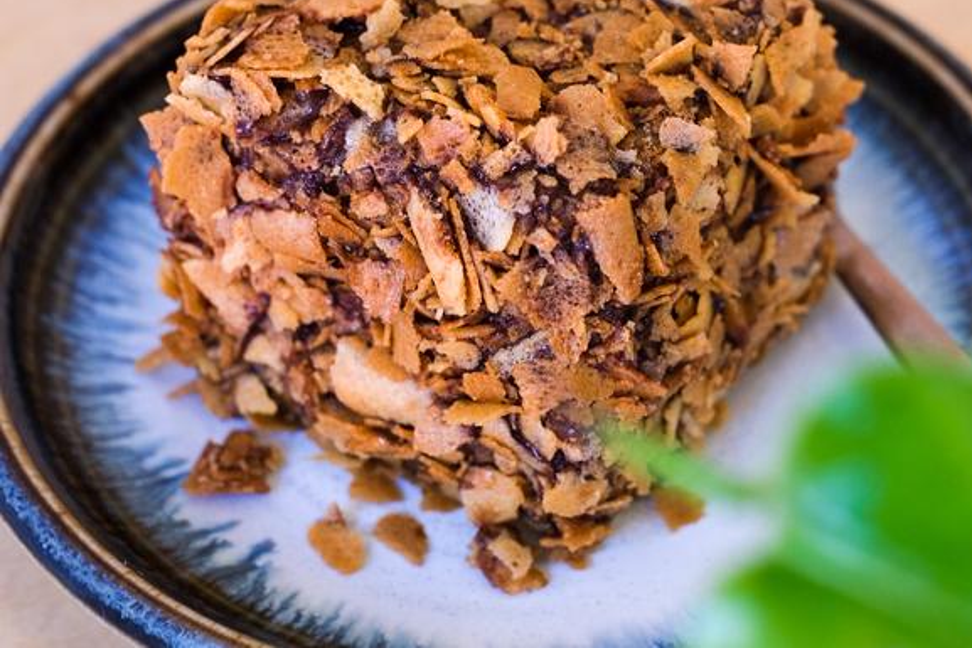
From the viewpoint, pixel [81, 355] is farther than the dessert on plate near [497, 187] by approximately 38 millimeters.
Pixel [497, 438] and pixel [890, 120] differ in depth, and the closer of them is pixel [497, 438].
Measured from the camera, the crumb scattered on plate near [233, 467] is 237 millimeters away.
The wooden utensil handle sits 249 millimeters from the camera.
